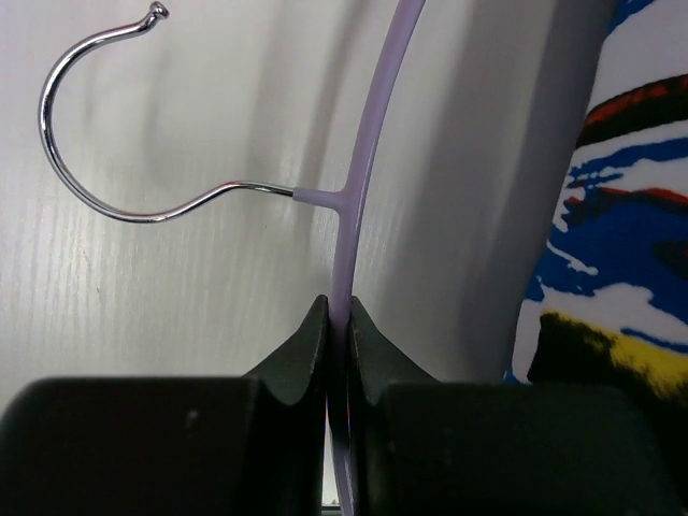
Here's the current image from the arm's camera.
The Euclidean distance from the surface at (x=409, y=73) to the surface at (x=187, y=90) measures 8.7cm.
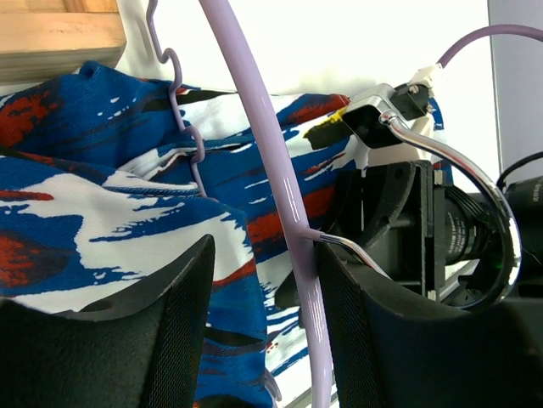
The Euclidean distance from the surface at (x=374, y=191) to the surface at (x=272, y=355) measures 15.7cm.
